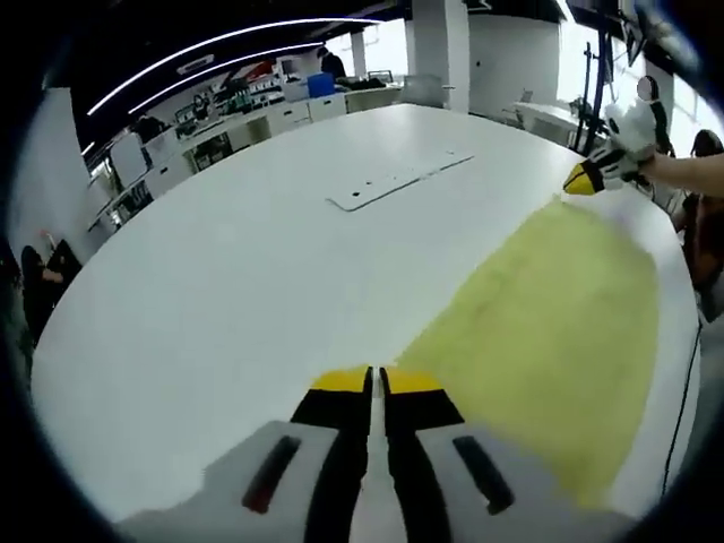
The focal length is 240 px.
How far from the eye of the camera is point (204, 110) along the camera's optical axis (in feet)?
10.129

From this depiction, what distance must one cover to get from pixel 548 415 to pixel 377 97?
9.286 feet

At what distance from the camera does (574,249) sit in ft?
0.674

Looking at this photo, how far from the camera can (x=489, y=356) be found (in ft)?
0.474

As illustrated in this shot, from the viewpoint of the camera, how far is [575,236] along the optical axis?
0.715 feet

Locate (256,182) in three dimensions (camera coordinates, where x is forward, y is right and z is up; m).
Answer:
(0.402, -0.225, 0.162)

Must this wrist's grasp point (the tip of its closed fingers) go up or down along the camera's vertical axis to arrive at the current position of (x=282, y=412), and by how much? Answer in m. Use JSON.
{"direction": "down", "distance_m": 0.050}

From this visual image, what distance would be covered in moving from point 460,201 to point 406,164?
0.455 feet

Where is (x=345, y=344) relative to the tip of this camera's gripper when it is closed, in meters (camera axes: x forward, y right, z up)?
(0.045, -0.018, -0.007)

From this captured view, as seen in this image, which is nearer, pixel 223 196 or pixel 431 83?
pixel 223 196

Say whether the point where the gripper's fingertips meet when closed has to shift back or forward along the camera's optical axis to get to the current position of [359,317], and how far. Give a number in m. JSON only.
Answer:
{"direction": "forward", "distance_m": 0.060}

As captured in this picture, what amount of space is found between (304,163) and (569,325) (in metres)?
0.488

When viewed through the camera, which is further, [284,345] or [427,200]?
[427,200]

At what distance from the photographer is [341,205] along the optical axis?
0.981 ft

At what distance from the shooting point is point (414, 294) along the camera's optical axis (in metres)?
0.195

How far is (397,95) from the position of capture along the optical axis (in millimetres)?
2240

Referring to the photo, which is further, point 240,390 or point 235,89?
point 235,89

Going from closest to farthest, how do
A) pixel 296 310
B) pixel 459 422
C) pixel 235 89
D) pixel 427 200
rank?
pixel 459 422 → pixel 296 310 → pixel 427 200 → pixel 235 89

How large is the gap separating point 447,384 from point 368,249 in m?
0.147

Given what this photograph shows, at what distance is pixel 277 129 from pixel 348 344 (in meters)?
2.094

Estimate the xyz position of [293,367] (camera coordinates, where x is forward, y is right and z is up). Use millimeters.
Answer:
(158, -58, -74)

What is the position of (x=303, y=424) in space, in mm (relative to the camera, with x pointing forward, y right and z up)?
(63, -23, -52)

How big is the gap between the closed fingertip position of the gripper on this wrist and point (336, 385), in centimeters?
3.3

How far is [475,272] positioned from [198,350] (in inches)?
10.43

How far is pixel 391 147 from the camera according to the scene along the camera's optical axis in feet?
1.472

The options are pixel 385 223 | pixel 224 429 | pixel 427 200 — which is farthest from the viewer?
pixel 427 200

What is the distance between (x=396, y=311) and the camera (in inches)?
7.29
